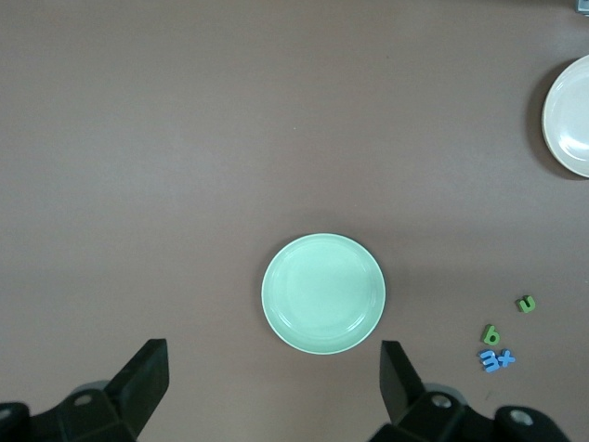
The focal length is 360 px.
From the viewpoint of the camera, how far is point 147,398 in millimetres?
130

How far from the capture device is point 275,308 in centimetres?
59.8

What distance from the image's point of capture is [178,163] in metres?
0.591

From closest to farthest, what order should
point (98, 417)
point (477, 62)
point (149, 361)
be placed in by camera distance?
1. point (98, 417)
2. point (149, 361)
3. point (477, 62)

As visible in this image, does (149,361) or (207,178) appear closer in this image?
(149,361)

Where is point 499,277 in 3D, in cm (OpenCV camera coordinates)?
(35.0, 9.6, 60.9)

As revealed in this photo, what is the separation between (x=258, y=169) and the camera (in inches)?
23.37

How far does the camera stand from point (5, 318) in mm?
606

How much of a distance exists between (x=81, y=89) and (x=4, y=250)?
0.975 ft

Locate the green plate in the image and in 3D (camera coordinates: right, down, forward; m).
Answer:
[323,293], at (0.049, 0.122, 0.602)

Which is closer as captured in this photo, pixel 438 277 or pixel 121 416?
pixel 121 416

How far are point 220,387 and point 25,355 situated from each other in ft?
1.107

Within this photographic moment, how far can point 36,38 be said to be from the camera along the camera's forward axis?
0.576 meters

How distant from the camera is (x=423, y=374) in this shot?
61.9cm

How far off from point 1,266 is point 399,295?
0.672m

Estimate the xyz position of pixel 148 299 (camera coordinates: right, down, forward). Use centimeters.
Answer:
(-24.7, 13.3, 60.6)

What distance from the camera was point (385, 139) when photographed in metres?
0.592

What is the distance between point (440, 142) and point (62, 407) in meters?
0.608
